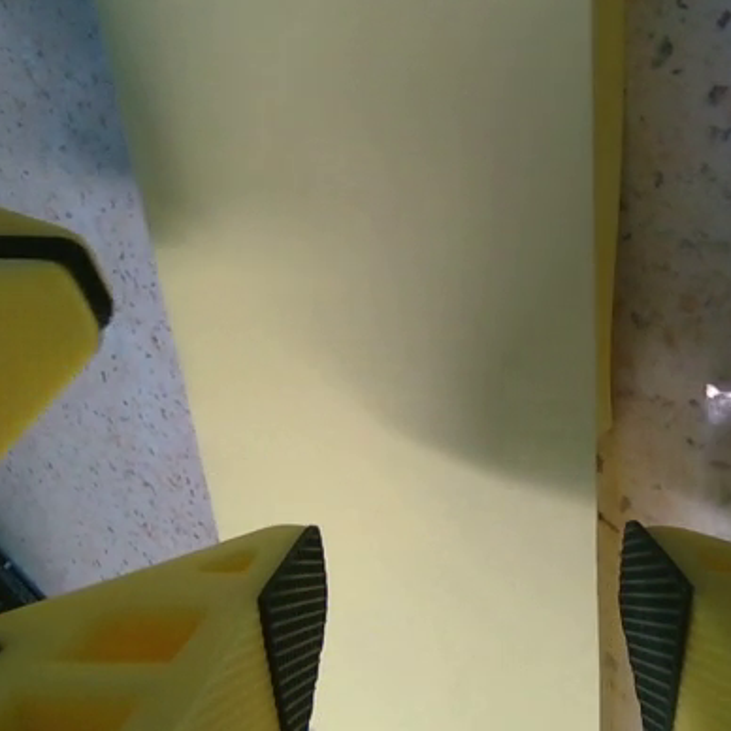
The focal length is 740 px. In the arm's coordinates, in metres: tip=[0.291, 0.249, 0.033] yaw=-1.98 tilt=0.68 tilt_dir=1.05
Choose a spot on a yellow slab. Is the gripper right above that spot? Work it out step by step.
Yellow slab: at (349, 14)
Where the gripper would land: (575, 468)
Offset right in the picture: about -0.041 m
Offset up in the picture: about 0.064 m
Picture right, in the arm's axes = (cos(yaw), sin(yaw)) = (cos(-1.98), sin(-1.98)) = (-0.398, -0.917)
Picture up, in the arm's axes = (-sin(yaw), cos(yaw)) = (0.917, -0.398)
Move = offset right * picture right + offset up * picture up = -0.041 * (-0.398, -0.917) + 0.064 * (0.917, -0.398) = (0.075, 0.012) m
New position = tip + move = (0.291, 0.249) + (0.075, 0.012) = (0.366, 0.261) m
Length of the move = sqrt(0.075^2 + 0.012^2) = 0.076 m
Lined up (within 0.02 m)? 0.076 >= 0.02, so no
